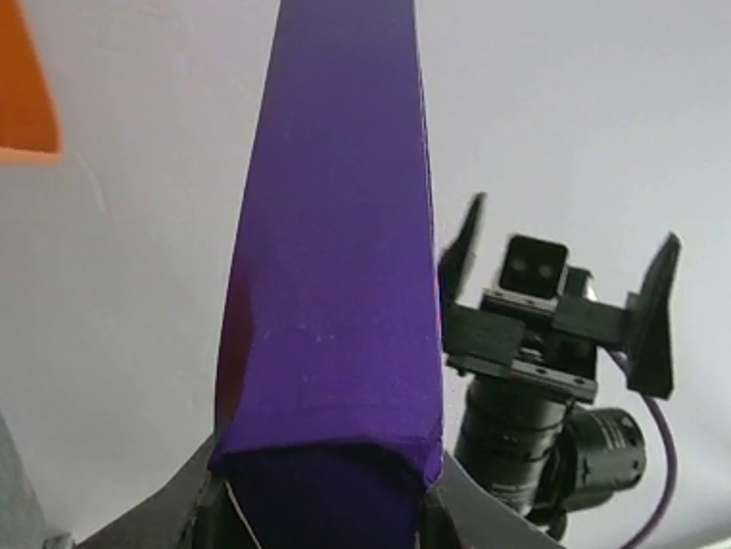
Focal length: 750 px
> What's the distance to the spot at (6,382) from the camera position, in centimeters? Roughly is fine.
78 cm
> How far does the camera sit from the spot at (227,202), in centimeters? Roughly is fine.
81 cm
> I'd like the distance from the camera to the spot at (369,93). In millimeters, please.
175 mm
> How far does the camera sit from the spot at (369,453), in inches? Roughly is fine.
4 in
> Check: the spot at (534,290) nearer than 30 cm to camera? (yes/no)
No
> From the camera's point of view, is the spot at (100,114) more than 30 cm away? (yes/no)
Yes
